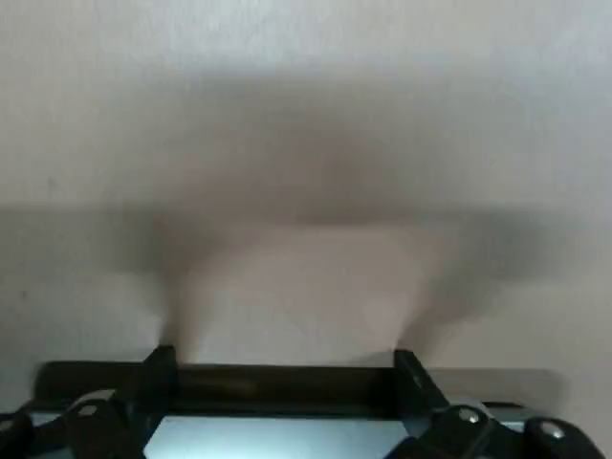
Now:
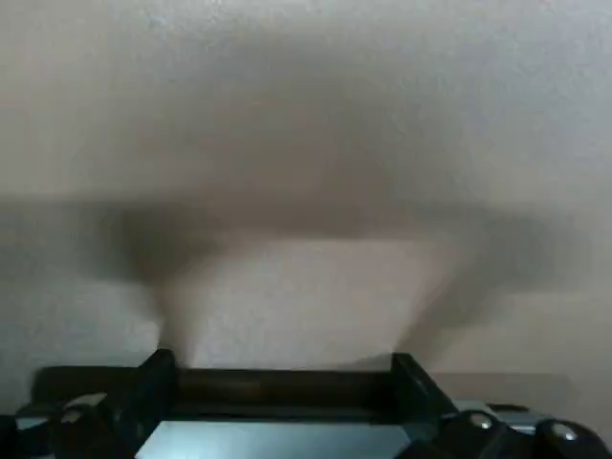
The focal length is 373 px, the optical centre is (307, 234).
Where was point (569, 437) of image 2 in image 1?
on the gripper
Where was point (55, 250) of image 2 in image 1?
out of view
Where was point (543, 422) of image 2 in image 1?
on the gripper
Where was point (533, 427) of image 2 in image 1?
on the gripper
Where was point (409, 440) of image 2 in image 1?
on the gripper
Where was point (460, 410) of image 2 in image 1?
on the gripper
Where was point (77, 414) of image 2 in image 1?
on the gripper
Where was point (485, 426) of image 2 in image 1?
on the gripper
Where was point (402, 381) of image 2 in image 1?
on the gripper
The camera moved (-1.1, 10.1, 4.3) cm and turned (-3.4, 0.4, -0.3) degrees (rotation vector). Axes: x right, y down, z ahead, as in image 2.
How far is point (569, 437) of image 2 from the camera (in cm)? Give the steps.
Match in image 1: it moves with the camera, so can't triangulate
Depth by eye ≈ 8.6 cm
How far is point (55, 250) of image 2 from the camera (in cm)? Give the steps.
Match in image 1: out of view, so can't triangulate
Depth by eye ≈ 12.6 cm
